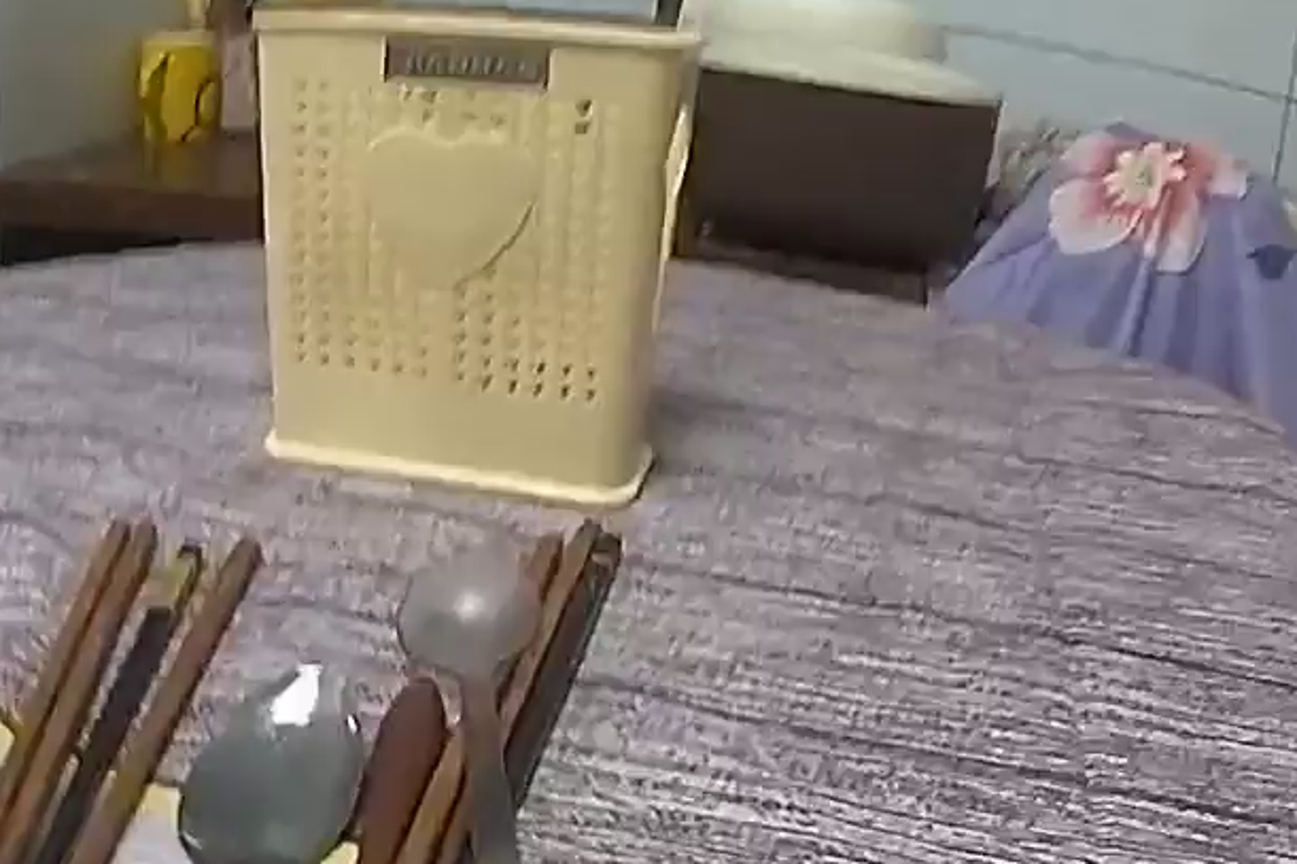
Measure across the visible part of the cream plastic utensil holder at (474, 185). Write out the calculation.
Real span ≈ 13.4 cm
Opposite edges: (266, 226), (663, 271)
Span in pixels = sqrt((663 - 266)^2 + (271 - 226)^2) = 400 px
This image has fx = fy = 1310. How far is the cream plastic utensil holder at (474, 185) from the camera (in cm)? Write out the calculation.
Distance from the camera = focal length * real span / span in pixels = 1310 * 13.4 / 400 = 43.9 cm
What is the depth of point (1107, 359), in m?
0.66
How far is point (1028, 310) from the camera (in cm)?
84.0
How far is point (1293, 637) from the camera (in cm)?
37.8
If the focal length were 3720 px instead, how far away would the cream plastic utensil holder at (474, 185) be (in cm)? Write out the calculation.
Distance from the camera = focal length * real span / span in pixels = 3720 * 13.4 / 400 = 124.6 cm
